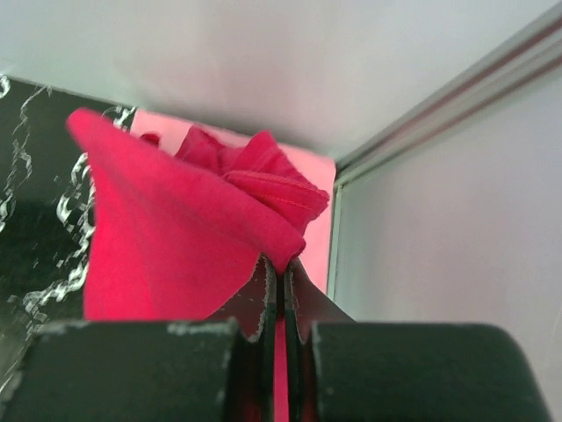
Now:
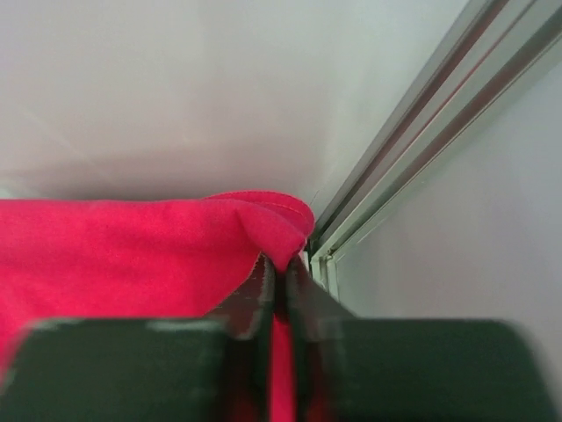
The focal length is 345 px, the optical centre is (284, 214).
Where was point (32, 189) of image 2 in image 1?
[166, 100]
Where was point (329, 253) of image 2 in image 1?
[341, 184]
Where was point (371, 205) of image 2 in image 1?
[382, 158]
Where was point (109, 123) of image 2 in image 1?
[252, 76]
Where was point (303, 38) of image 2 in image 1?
[383, 64]
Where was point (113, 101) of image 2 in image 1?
[265, 67]
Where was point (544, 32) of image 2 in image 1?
[492, 96]
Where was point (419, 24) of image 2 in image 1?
[440, 72]
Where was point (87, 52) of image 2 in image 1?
[271, 43]
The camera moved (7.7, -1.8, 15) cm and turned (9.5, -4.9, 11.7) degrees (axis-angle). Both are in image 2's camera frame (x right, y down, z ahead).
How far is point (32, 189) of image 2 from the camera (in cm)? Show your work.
In image 1: (166, 100)
Lens distortion: small
Without the rotation = (166, 100) rotated by (-9.5, 4.9, -11.7) degrees = (188, 184)
Shift in x = 188 - 32 = 156 px
Pixels from centre = 188 - 284 = -96 px
Depth = (focal length * move right - pixels from centre * move ahead) / shift = (345 * 7.7 - (-96) * 15) / 156 = (2656.5 - (-1440)) / 156 = 4096.5 / 156 = 26.3 cm
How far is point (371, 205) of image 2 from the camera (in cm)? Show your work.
In image 1: (382, 158)
Lens distortion: small
Without the rotation = (382, 158) rotated by (-9.5, 4.9, -11.7) degrees = (405, 193)
Shift in x = 405 - 371 = 34 px
Pixels from centre = 405 - 284 = 121 px
Depth = (focal length * move right - pixels from centre * move ahead) / shift = (345 * 7.7 - 121 * 15) / 34 = (2656.5 - 1815) / 34 = 841.5 / 34 = 24.8 cm
